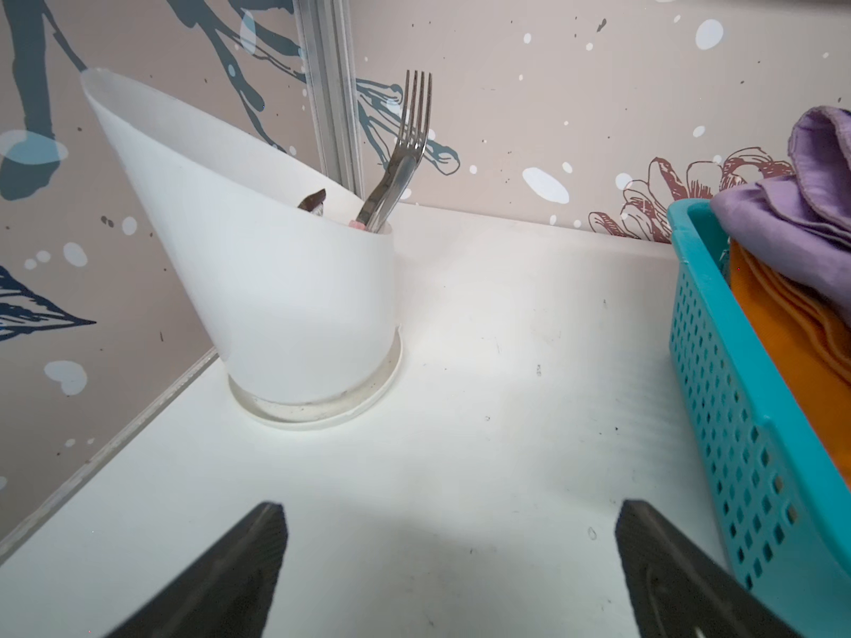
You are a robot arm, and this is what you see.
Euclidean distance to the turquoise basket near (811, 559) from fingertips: 12 cm
